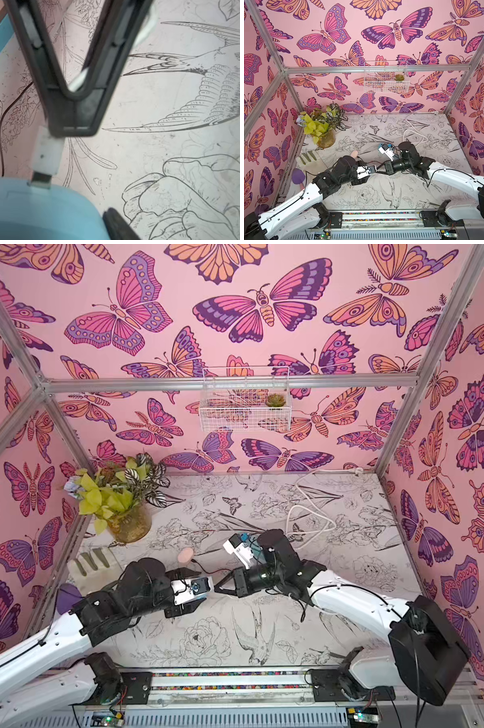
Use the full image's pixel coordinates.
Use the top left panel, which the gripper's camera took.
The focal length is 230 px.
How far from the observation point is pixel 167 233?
238 millimetres

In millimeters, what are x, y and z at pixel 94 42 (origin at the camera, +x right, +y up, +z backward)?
(-10, 28, -90)

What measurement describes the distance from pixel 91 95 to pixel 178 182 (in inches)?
7.41

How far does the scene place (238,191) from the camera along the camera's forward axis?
24.4cm

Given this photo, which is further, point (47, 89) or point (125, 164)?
point (125, 164)

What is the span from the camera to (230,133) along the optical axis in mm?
253

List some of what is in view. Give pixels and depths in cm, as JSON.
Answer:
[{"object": "white charging plug", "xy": [46, 153], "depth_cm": 7.9}]

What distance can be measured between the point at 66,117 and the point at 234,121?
0.21m

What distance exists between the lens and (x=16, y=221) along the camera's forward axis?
6.5 cm

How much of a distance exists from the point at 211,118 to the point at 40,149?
0.679ft

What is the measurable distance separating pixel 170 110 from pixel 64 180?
0.13 m

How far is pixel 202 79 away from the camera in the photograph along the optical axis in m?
0.27

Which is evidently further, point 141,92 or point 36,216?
point 141,92

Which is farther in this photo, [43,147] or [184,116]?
[184,116]

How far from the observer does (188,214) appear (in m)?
0.24

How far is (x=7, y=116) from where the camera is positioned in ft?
0.90

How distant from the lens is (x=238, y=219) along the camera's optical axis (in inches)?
9.42

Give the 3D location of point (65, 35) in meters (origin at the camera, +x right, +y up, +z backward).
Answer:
(-0.069, 0.104, -0.292)
